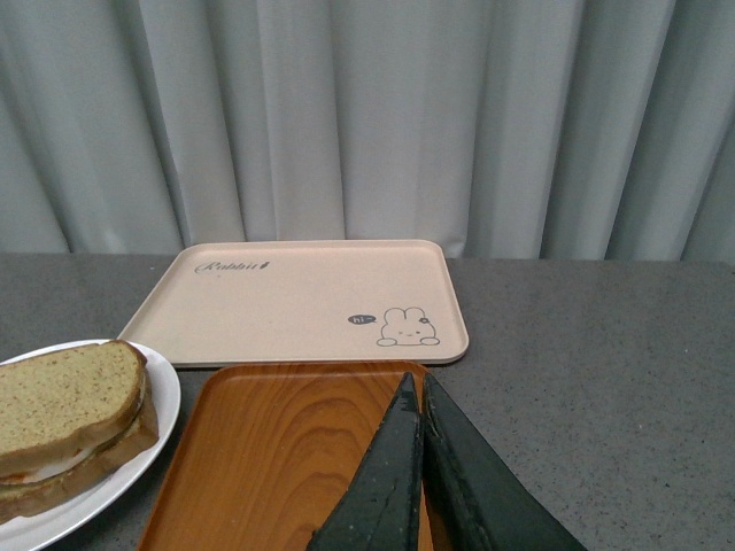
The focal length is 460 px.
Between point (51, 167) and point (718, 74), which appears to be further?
point (51, 167)

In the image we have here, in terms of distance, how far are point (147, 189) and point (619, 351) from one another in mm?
625

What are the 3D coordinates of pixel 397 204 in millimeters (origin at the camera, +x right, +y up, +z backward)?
(41, 106, -643)

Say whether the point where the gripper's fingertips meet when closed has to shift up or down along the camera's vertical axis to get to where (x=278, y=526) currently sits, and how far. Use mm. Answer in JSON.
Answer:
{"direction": "down", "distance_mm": 153}

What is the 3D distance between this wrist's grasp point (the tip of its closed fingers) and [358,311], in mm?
450

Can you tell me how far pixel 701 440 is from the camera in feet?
1.251

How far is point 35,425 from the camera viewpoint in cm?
31.7

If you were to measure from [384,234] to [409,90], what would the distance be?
0.204 meters

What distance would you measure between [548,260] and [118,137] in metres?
0.609

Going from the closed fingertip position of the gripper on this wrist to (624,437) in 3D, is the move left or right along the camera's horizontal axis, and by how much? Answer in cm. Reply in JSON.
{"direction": "right", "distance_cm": 21.0}

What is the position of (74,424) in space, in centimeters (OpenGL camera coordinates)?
(-20.7, -10.1, -31.9)

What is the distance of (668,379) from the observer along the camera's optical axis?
0.444 metres

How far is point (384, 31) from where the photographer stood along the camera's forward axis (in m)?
0.524

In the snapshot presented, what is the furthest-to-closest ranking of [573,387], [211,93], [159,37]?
[211,93] > [159,37] > [573,387]

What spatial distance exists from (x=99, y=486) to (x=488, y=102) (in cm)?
56.7

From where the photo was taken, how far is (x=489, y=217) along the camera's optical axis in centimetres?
65.4

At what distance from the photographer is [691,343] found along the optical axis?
1.610ft

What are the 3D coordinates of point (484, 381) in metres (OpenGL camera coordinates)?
(0.113, -0.099, -0.448)

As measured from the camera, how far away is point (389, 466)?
0.233 ft

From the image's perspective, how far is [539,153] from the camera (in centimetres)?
58.6

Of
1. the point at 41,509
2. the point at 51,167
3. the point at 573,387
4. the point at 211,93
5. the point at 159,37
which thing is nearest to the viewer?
the point at 41,509

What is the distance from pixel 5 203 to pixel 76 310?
0.799 feet

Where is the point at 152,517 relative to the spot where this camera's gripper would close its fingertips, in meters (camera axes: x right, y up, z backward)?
(-0.161, -0.145, -0.220)

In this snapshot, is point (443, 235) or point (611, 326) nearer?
point (611, 326)

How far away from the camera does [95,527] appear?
1.062 ft

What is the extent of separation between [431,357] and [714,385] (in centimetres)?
27.3

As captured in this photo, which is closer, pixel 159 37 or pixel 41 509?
pixel 41 509
